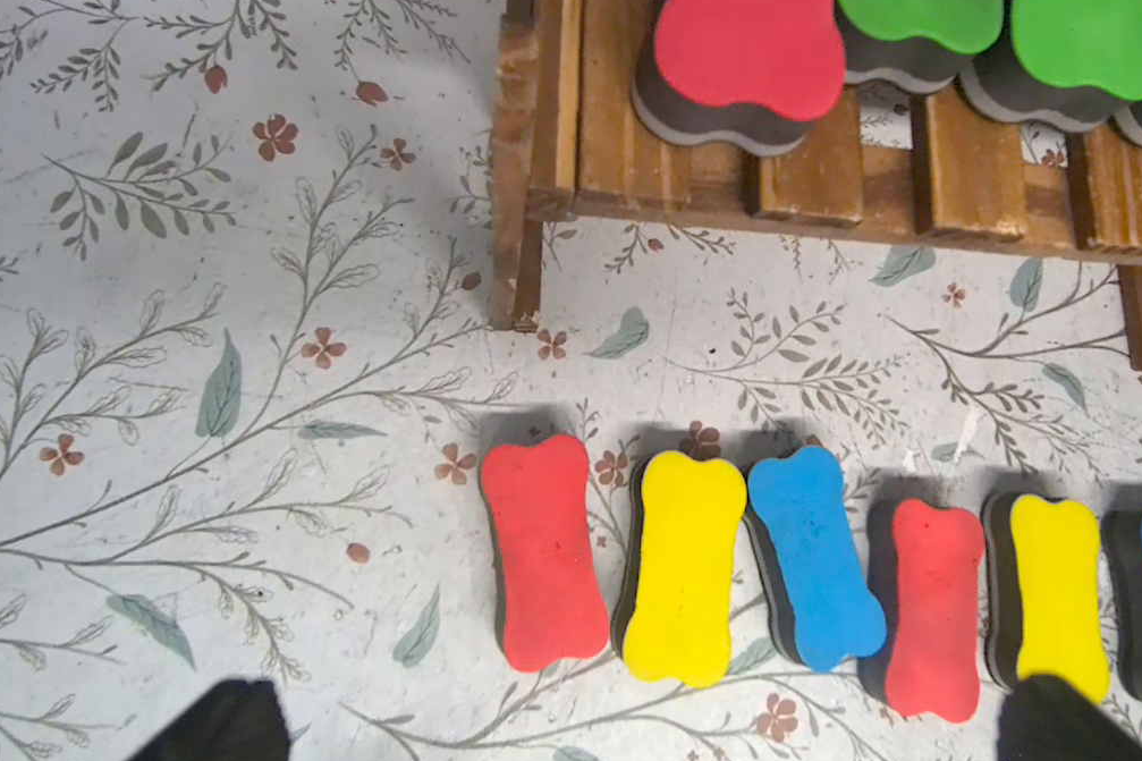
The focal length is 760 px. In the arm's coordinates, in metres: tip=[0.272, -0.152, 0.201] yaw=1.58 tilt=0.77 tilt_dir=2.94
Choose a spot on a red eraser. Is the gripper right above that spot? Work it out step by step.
Red eraser: pixel (550, 617)
Going straight down, the gripper lands at: (527, 596)
Error right in the image ~ 0.008 m
Error up in the image ~ -0.007 m
Image right, in the arm's axes = (cos(yaw), sin(yaw)) = (cos(1.58), sin(1.58)) = (-0.009, 1.000)
Image up, in the arm's axes = (-sin(yaw), cos(yaw)) = (-1.000, -0.009)
Move = error right * image right + error up * image up = 0.008 * (-0.009, 1.000) + (-0.007) * (-1.000, -0.009) = (0.007, 0.008) m
Goal = tip + move = (0.272, -0.152) + (0.007, 0.008) = (0.279, -0.144) m
Distance to move = sqrt(0.007**2 + 0.008**2) = 0.011 m
Lined up (within 0.02 m)? 0.011 < 0.02, so yes
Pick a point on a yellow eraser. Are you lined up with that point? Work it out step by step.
Yellow eraser: pixel (693, 495)
Going straight down, the gripper lands at: (527, 596)
Error right in the image ~ 0.057 m
Error up in the image ~ 0.030 m
Image right, in the arm's axes = (cos(yaw), sin(yaw)) = (cos(1.58), sin(1.58)) = (-0.009, 1.000)
Image up, in the arm's axes = (-sin(yaw), cos(yaw)) = (-1.000, -0.009)
Move = error right * image right + error up * image up = 0.057 * (-0.009, 1.000) + 0.030 * (-1.000, -0.009) = (-0.031, 0.057) m
Goal = tip + move = (0.272, -0.152) + (-0.031, 0.057) = (0.241, -0.095) m
Distance to move = sqrt((-0.031)**2 + 0.057**2) = 0.065 m
Lined up (within 0.02 m)? 0.065 >= 0.02, so no
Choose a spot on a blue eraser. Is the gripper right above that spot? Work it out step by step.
Blue eraser: pixel (829, 617)
Going straight down, the gripper lands at: (527, 596)
Error right in the image ~ 0.107 m
Error up in the image ~ -0.009 m
Image right, in the arm's axes = (cos(yaw), sin(yaw)) = (cos(1.58), sin(1.58)) = (-0.009, 1.000)
Image up, in the arm's axes = (-sin(yaw), cos(yaw)) = (-1.000, -0.009)
Move = error right * image right + error up * image up = 0.107 * (-0.009, 1.000) + (-0.009) * (-1.000, -0.009) = (0.008, 0.107) m
Goal = tip + move = (0.272, -0.152) + (0.008, 0.107) = (0.280, -0.045) m
Distance to move = sqrt(0.008**2 + 0.107**2) = 0.107 m
Lined up (within 0.02 m)? 0.107 >= 0.02, so no
